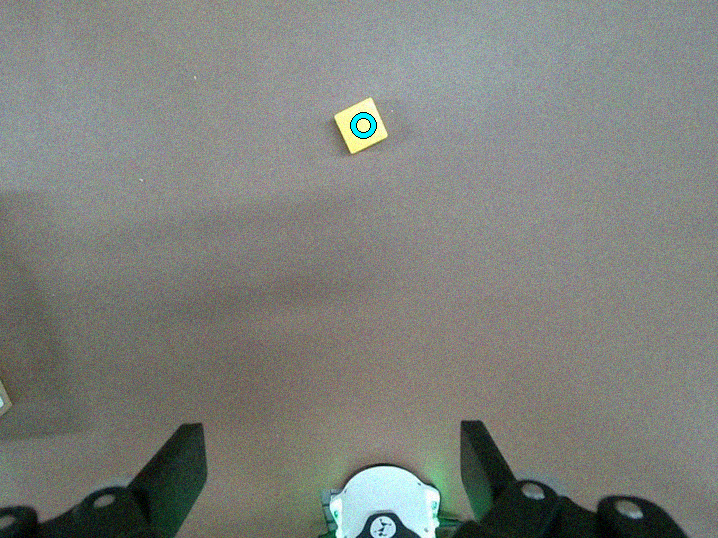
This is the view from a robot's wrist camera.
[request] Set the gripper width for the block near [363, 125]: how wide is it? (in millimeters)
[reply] 54 mm
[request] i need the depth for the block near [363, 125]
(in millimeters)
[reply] 521 mm
